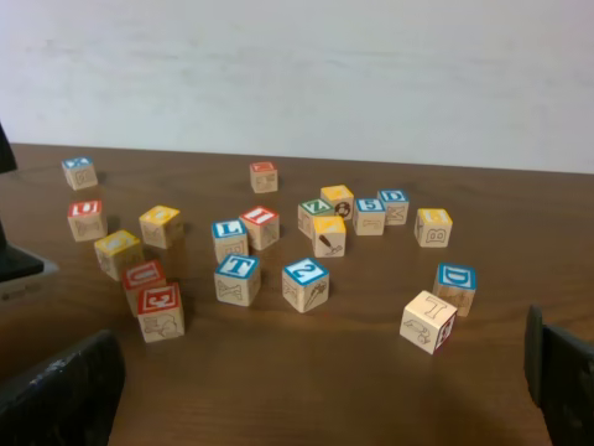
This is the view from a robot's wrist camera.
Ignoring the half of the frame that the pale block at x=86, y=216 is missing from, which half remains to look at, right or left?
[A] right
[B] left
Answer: [B] left
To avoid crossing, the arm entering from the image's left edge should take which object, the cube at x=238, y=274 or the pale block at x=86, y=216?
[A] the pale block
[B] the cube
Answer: [A] the pale block
